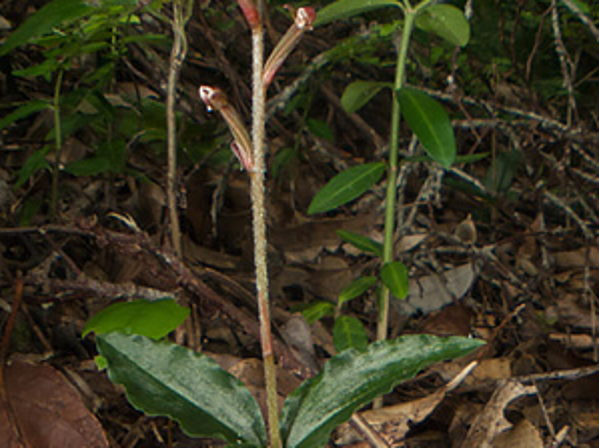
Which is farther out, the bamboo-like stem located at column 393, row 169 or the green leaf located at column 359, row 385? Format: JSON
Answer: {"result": "bamboo-like stem"}
